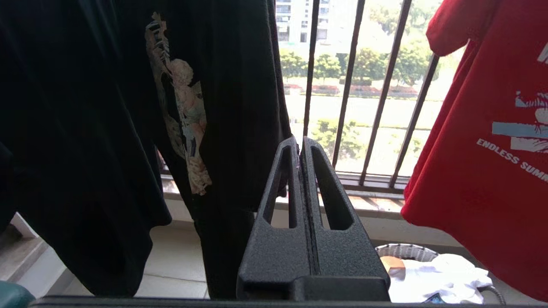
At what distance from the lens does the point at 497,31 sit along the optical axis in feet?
1.491

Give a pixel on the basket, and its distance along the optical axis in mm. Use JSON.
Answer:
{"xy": [404, 251], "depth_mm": 961}

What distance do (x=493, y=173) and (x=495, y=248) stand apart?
0.537 feet

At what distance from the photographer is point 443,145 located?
0.540 meters

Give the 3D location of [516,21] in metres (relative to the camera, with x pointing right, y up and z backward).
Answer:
(0.385, 0.217, -0.438)

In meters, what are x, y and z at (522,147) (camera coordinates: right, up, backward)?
(0.415, 0.017, -0.458)

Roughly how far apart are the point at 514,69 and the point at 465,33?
0.373 feet

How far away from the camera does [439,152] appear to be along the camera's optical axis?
0.548 m

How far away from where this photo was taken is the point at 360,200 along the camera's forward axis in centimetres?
121.8

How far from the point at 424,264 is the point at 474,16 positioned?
749 mm

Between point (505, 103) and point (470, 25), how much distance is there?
15.4 centimetres

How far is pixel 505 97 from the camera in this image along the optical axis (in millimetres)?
456

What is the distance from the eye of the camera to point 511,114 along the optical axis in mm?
455

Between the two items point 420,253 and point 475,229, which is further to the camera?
point 420,253

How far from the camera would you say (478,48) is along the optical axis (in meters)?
0.490

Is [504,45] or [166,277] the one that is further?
[166,277]

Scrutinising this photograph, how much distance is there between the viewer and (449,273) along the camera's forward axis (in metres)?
0.855

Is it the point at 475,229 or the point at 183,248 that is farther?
the point at 183,248
